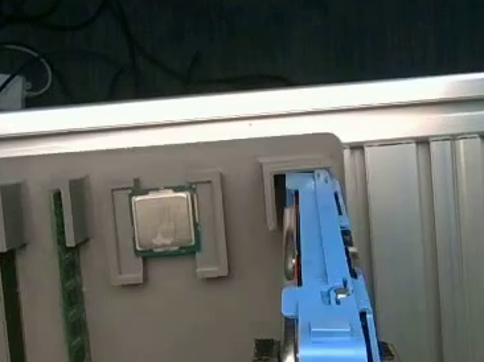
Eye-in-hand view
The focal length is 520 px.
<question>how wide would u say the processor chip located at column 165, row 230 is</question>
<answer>0.036m.</answer>
